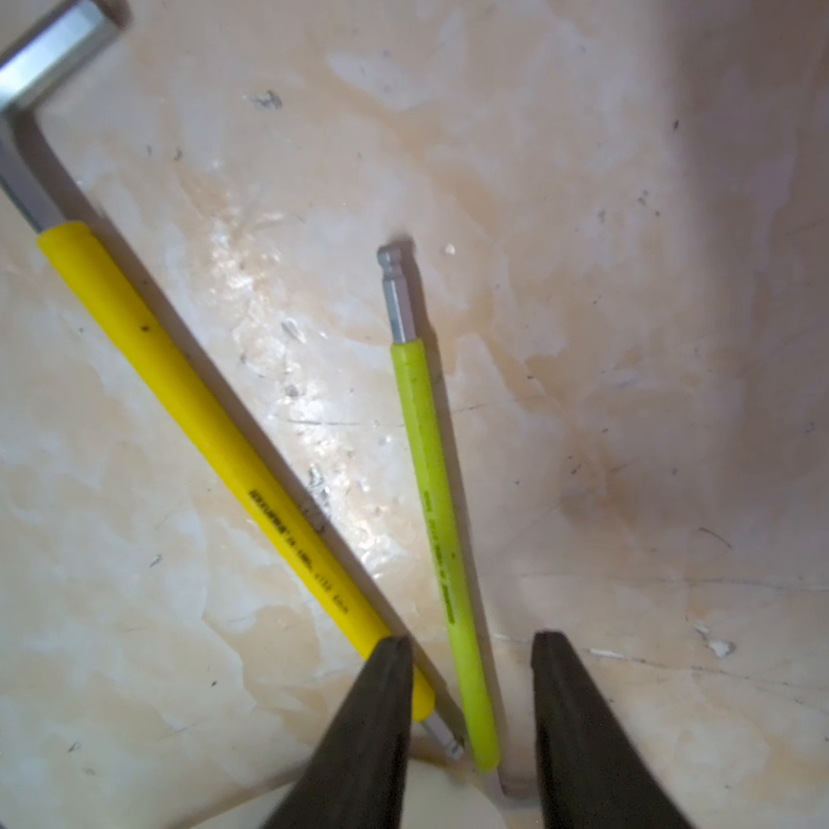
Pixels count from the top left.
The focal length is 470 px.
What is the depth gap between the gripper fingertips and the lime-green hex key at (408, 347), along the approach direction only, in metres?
That'd be 0.034m.
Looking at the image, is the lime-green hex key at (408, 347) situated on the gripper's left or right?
Left, no doubt.
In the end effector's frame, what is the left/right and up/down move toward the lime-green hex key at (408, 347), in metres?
You'd move 0.013m to the left and 0.054m up.
